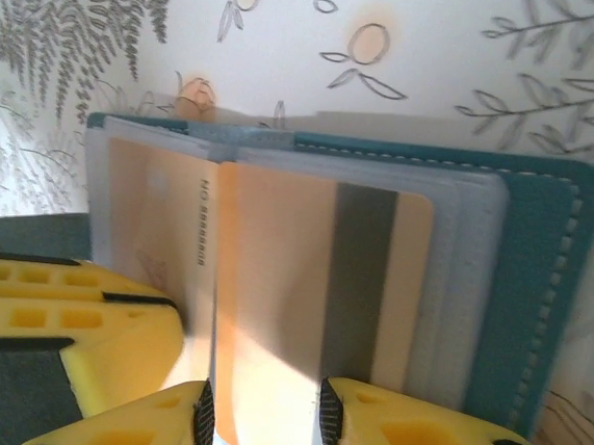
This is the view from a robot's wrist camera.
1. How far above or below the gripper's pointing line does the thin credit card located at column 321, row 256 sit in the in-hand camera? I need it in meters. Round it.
up by 0.03
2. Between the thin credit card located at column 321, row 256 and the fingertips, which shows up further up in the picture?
the thin credit card located at column 321, row 256
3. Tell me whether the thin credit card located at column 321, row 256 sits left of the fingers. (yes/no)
no
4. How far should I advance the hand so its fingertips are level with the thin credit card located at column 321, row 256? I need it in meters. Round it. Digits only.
0.01
